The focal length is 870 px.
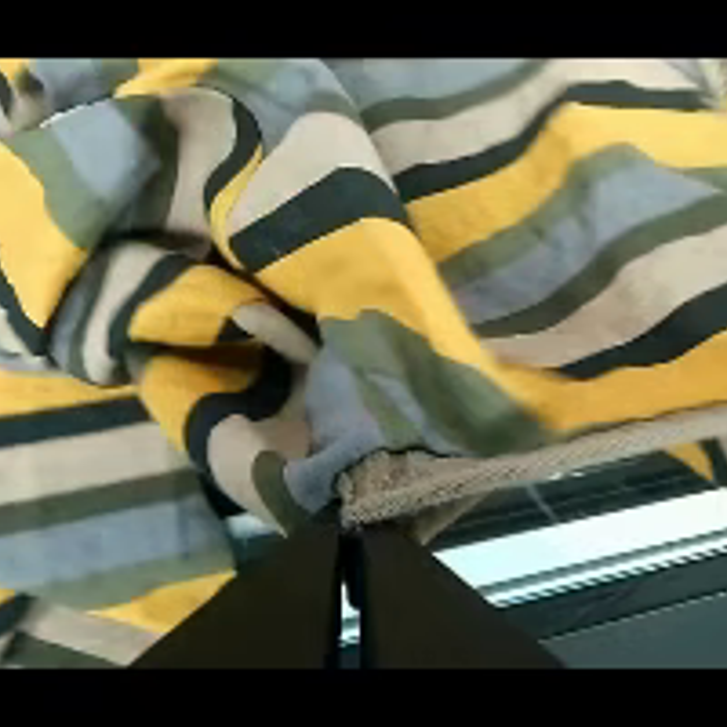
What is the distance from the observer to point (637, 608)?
1.655 ft

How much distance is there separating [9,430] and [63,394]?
0.029m

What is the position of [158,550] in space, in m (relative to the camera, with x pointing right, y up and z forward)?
(-0.095, -0.087, 0.402)

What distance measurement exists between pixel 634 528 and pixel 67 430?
0.338 meters

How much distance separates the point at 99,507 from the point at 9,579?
1.96 inches

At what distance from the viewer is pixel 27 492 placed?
0.386 m

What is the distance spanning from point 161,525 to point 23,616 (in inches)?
3.02

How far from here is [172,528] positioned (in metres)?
0.405

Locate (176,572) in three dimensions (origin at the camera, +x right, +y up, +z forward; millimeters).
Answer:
(-88, -98, 406)

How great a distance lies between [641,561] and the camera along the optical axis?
1.748 feet

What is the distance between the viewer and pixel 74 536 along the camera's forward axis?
390 mm

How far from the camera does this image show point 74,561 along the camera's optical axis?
1.275 feet

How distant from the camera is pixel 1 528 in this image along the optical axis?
15.02 inches

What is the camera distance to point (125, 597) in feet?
1.301

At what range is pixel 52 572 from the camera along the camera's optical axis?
0.386 meters

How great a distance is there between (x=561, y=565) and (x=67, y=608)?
11.14 inches

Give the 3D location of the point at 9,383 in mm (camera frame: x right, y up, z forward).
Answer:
(-161, -9, 392)

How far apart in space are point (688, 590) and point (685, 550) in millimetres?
29
